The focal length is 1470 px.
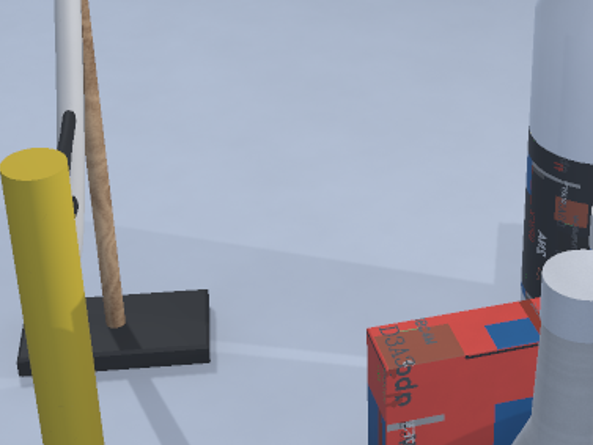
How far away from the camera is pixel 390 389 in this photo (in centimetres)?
79.5

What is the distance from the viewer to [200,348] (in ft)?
3.06

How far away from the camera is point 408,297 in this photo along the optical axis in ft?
3.26

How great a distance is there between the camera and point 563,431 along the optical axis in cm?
49.8

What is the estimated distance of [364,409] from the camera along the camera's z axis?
2.941ft

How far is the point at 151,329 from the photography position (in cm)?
95.0

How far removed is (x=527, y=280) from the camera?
2.981ft

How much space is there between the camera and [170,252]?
3.453 ft

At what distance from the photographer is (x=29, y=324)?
663 millimetres
